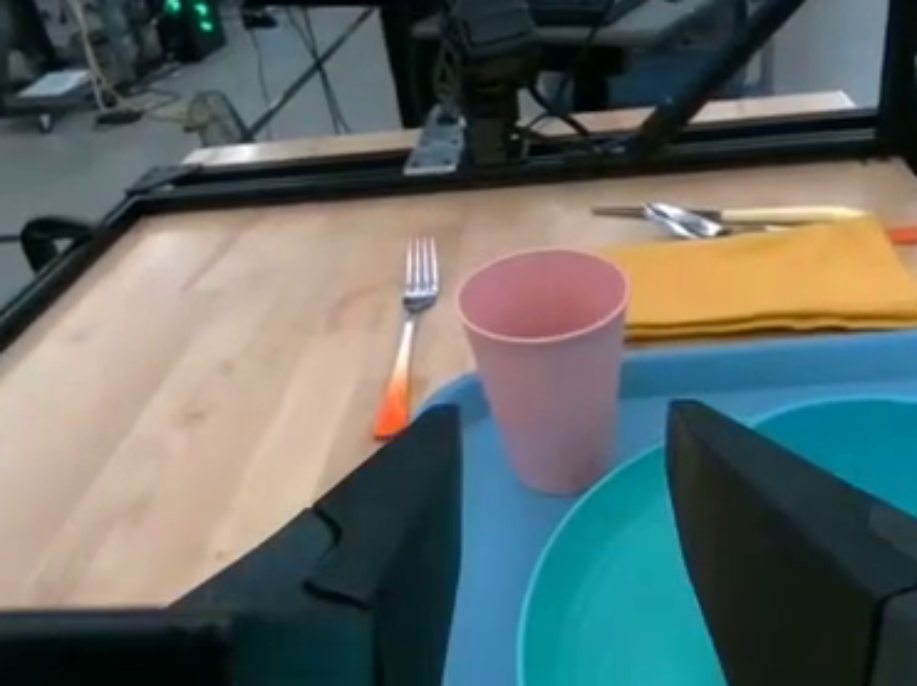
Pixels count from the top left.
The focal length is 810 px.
remaining stroke from the gripper tips to the cup at <546, 370>	0.23 metres
